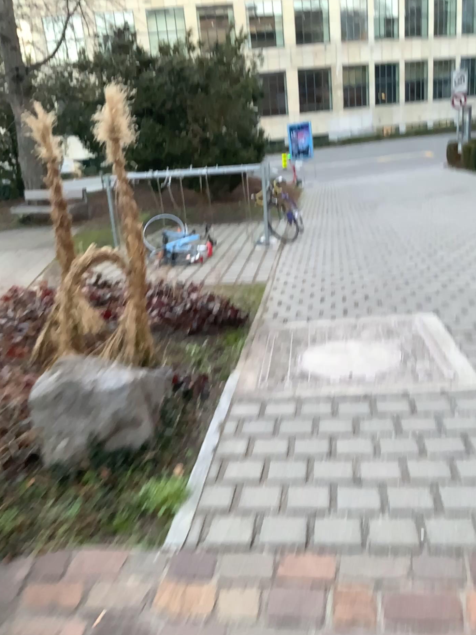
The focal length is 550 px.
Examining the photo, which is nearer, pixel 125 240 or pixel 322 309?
pixel 125 240

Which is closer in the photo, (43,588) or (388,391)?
(43,588)

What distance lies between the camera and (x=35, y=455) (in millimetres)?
2689

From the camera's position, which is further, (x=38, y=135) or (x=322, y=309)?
(x=322, y=309)

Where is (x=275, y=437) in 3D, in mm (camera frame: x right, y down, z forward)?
(188, 592, 2714)

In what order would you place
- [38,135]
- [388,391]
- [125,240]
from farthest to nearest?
1. [38,135]
2. [125,240]
3. [388,391]

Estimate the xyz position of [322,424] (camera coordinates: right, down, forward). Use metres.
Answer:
(0.43, 0.55, 2.81)

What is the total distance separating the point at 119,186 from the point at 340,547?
2.35 metres

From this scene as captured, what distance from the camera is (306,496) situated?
2.21m

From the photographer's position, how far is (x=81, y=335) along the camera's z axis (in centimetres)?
395

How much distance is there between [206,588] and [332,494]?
0.64m

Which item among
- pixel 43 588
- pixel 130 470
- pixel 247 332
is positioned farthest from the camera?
pixel 247 332

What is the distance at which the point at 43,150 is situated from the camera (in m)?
3.75

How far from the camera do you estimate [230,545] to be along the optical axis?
2082 millimetres

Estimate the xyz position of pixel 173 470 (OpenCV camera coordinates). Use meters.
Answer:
(-0.29, 0.70, 2.51)

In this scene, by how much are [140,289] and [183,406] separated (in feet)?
2.97

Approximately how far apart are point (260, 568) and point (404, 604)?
47 cm

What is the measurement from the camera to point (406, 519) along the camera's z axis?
2022 millimetres

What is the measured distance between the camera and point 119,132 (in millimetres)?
3275

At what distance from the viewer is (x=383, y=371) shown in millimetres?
3359

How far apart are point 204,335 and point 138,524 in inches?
83.8

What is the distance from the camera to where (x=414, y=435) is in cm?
261

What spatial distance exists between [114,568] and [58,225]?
248cm
